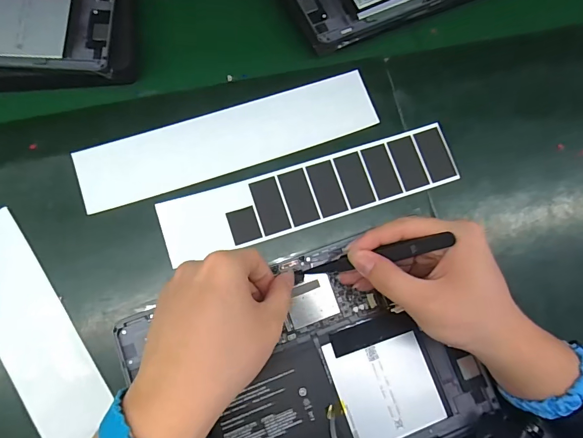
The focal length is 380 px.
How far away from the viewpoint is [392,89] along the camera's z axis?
362 mm

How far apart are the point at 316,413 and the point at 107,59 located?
341 millimetres

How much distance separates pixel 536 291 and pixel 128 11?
454 millimetres

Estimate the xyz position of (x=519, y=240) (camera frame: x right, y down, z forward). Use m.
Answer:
(0.209, 0.020, 0.346)

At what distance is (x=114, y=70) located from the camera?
333mm

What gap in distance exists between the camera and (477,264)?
0.24 m

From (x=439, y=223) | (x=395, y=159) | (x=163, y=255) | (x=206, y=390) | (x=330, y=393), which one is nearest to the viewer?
(x=206, y=390)

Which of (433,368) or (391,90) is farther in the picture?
(391,90)

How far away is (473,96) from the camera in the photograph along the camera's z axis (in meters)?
0.37

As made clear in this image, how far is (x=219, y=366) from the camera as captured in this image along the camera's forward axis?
0.21 meters

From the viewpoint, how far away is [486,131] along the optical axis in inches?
14.38

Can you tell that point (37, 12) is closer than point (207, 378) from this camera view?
No

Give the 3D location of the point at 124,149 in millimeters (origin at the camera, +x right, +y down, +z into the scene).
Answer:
(-145, -61, 328)

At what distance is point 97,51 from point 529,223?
0.42 meters

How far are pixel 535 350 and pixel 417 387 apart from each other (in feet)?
0.29

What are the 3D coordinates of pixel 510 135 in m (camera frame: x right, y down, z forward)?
(0.215, -0.082, 0.370)

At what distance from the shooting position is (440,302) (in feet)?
0.77

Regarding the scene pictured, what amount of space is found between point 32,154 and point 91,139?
0.05 meters

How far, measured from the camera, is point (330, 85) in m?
0.36

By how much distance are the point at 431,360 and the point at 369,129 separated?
0.673 ft

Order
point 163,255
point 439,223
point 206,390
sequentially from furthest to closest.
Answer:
1. point 163,255
2. point 439,223
3. point 206,390

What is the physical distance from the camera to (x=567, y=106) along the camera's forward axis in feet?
1.25

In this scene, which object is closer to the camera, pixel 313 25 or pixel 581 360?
pixel 581 360
